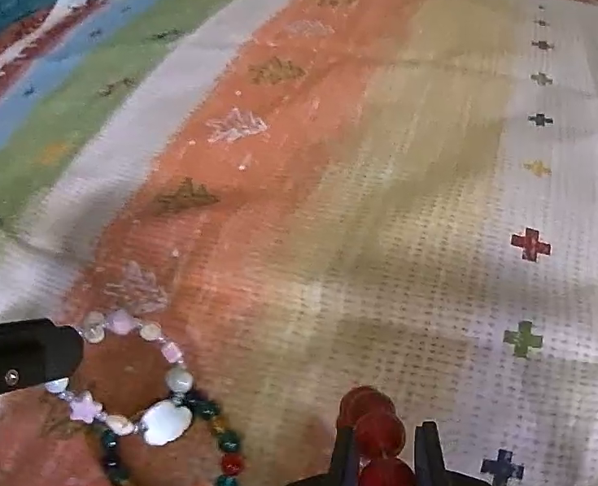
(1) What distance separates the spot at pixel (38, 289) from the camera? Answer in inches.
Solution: 10.2 inches
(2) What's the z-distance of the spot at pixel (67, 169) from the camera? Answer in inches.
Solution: 12.8 inches
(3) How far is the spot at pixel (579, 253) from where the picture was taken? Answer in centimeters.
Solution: 21.8 centimeters
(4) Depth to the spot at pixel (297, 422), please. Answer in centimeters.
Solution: 19.0 centimeters
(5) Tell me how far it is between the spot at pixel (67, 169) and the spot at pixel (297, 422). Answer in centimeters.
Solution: 24.7 centimeters
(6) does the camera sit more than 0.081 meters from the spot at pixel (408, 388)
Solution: yes
